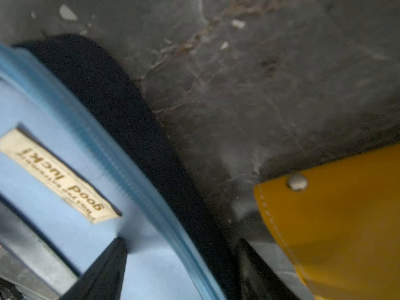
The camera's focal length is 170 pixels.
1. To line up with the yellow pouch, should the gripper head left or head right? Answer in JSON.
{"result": "right"}
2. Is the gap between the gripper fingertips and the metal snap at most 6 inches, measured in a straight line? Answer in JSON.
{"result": true}
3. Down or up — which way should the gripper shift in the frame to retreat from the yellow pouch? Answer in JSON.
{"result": "down"}
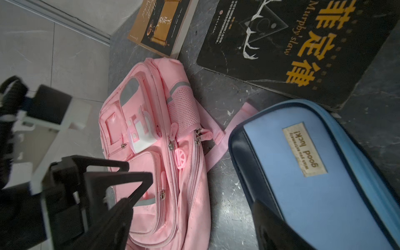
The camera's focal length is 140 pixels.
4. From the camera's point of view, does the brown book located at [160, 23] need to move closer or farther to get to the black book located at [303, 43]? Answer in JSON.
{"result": "closer"}
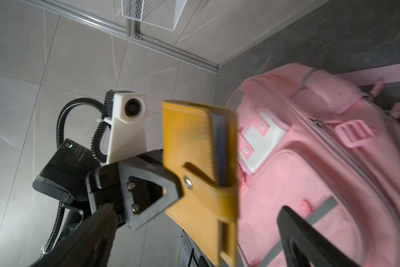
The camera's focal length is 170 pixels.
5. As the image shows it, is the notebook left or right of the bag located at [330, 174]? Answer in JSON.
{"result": "left"}
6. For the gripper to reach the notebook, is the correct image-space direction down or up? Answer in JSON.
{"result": "up"}
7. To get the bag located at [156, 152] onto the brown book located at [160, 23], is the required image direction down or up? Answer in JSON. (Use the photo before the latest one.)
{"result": "up"}
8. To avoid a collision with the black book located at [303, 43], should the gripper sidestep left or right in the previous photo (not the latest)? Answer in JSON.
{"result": "left"}
